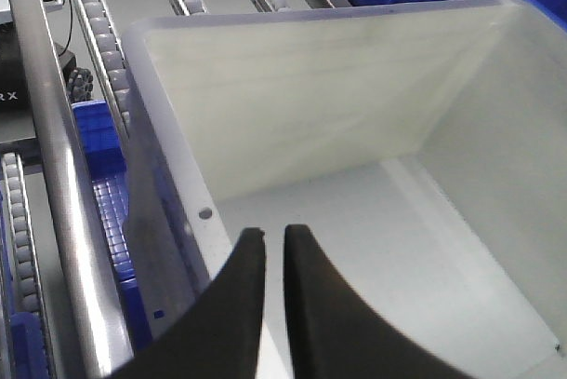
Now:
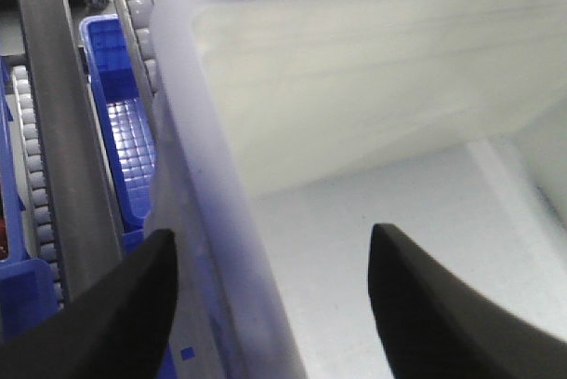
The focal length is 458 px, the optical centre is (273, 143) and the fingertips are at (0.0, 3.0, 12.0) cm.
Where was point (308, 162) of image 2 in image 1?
[248, 166]
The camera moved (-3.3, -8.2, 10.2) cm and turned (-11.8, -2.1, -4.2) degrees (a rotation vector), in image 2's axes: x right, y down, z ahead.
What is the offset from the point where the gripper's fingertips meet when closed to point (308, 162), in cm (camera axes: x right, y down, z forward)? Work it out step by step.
Same point in image 1: (248, 166)
Lens distortion: small
Without the rotation = (248, 166) rotated by (11.8, 2.1, 4.2) degrees = (267, 70)
Parallax in y = 70 - 162 = -92 px
Pixels from centre = 70 - 143 = -73 px
Depth = (focal length * move down - pixels from centre * move ahead) / parallax = (458 * (-8.2) - (-73) * 10.2) / (-92) = (-3755.6 - (-744.6)) / (-92) = -3011 / (-92) = 32.7 cm
Right of the camera = (x - centre x) * depth / focal length = (308 - 273) * 32.7 / 458 = 2.5 cm
Down from the camera = (y - centre y) * depth / focal length = (162 - 143) * 32.7 / 458 = 1.4 cm
From the fingertips = (right, down, depth) - fingertips = (2.5, 1.4, 32.7) - (0.0, 3.0, 12.0) = (2.5, -1.6, 20.7) cm
If I closed now, would that point be between the fingertips? no
